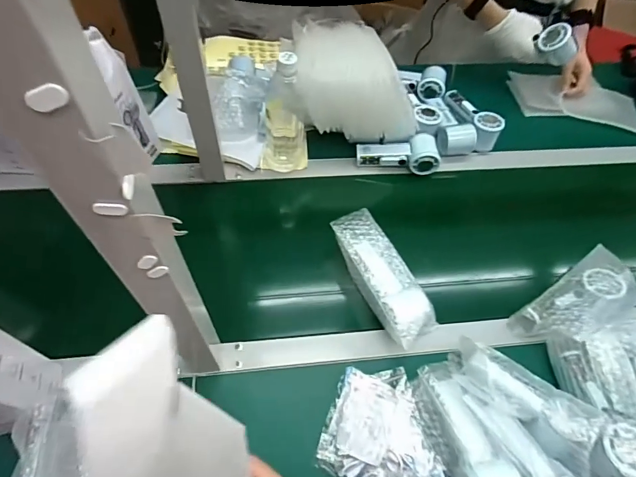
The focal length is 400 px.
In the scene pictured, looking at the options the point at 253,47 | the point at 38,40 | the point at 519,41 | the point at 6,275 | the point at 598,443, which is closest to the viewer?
the point at 38,40

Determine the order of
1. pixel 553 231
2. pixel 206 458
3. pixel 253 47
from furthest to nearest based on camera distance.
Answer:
pixel 553 231 → pixel 253 47 → pixel 206 458

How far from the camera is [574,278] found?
618mm

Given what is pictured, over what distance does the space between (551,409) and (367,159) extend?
487 millimetres

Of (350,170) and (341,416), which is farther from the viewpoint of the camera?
(350,170)

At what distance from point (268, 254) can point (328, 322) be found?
236 mm

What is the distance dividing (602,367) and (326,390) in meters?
0.368

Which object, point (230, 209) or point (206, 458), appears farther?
point (230, 209)

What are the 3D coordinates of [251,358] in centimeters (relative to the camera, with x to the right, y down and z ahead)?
(-9.4, 17.1, 57.3)

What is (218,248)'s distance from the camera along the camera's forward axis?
3.131 feet

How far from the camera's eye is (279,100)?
2.159 ft

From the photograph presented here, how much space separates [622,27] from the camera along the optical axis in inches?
67.09

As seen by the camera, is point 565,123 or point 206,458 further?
point 565,123

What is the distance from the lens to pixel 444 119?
0.790 m

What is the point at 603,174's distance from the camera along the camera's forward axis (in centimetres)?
105.2

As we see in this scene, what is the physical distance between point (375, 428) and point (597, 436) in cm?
26.7

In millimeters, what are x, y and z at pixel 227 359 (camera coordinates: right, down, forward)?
(-126, 168, 559)

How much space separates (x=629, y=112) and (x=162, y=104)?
3.326 ft

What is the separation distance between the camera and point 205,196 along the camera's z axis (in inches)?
34.53

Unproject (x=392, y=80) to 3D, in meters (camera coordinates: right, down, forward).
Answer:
(0.121, -0.257, 0.655)

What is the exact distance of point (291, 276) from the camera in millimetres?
1052

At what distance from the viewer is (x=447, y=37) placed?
903 millimetres

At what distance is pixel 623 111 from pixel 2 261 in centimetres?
126.2
